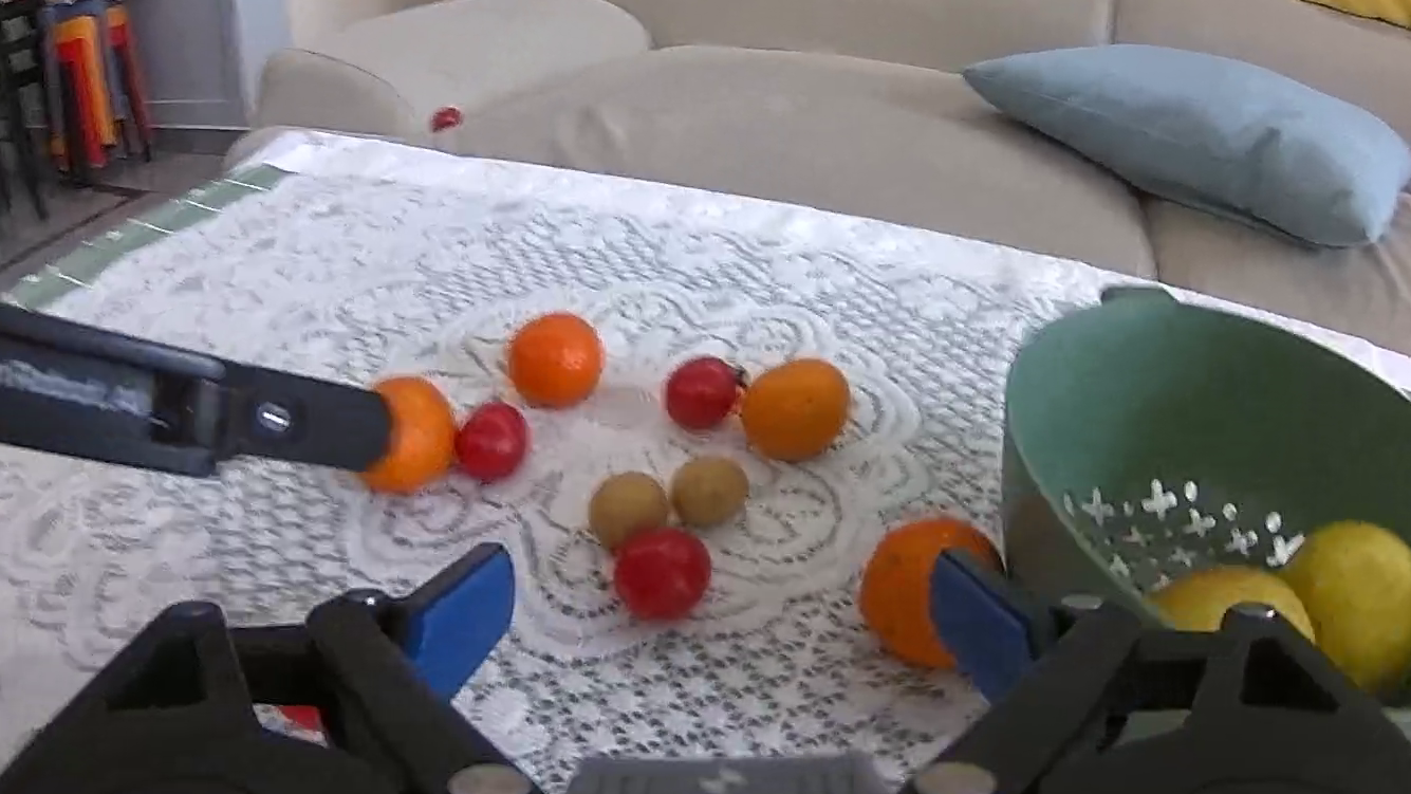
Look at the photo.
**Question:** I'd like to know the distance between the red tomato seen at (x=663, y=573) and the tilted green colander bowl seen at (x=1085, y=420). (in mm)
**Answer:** The distance separating the red tomato seen at (x=663, y=573) and the tilted green colander bowl seen at (x=1085, y=420) is roughly 167mm.

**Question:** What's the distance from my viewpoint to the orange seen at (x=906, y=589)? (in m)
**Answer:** Along the camera's viewing axis, the orange seen at (x=906, y=589) is 0.224m out.

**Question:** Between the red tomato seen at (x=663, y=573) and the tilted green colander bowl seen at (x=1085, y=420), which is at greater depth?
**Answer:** Of the red tomato seen at (x=663, y=573) and the tilted green colander bowl seen at (x=1085, y=420), the more distant from the viewpoint is the tilted green colander bowl.

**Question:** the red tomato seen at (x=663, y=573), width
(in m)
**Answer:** The true width of the red tomato seen at (x=663, y=573) is 0.032m.

